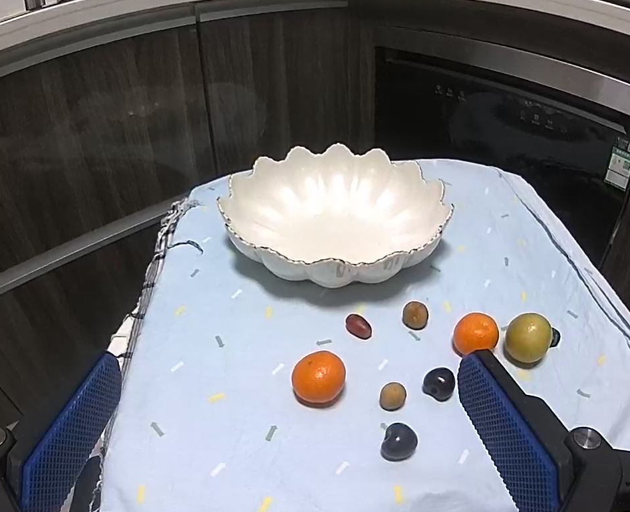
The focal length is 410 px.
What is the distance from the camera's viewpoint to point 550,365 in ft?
1.140

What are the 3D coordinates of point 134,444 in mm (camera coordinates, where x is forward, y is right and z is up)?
(294, -148, -161)

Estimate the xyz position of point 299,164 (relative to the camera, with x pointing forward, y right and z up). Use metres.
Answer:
(0.596, -0.022, 0.135)

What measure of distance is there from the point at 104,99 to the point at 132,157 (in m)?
0.116

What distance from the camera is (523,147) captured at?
66.9cm

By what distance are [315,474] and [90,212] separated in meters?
0.566

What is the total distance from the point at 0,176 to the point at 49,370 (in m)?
0.414

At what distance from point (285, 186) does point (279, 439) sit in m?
0.371

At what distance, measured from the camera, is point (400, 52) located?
774mm

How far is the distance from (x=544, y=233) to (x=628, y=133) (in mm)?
236

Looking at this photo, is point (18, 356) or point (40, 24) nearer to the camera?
point (40, 24)

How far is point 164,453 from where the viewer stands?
29.1cm

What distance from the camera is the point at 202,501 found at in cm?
26.1

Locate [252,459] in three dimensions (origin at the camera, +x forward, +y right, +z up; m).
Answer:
(0.292, -0.047, -0.161)

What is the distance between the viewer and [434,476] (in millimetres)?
273

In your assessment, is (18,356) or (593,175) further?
(18,356)

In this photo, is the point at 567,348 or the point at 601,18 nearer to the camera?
the point at 567,348

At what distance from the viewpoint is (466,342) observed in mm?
358

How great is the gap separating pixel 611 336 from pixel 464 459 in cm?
23.5

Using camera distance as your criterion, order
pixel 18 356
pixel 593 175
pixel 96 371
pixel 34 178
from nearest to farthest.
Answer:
pixel 96 371 → pixel 34 178 → pixel 593 175 → pixel 18 356

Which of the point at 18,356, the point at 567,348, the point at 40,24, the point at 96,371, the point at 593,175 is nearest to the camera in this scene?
the point at 96,371

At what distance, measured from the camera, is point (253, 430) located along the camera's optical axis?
0.314 metres

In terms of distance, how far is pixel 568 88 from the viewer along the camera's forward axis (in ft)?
1.775
